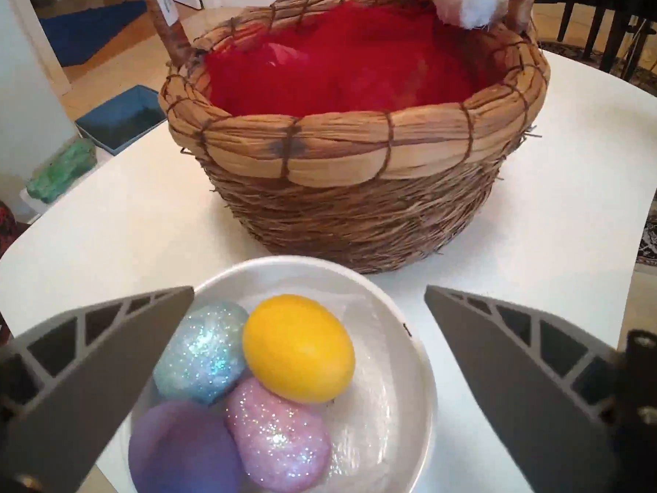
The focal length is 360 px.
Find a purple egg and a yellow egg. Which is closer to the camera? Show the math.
Purple egg: at (180, 473), depth ≈ 11.0 cm
Yellow egg: at (297, 348), depth ≈ 13.4 cm
Compare the depths: 11.0 < 13.4
Closer to the camera: purple egg
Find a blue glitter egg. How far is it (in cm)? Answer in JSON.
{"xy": [201, 353], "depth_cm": 15.4}
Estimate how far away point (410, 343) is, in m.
0.156
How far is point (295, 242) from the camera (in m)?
0.215
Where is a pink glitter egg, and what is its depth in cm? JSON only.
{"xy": [279, 441], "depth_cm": 13.1}
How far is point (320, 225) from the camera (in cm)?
19.2
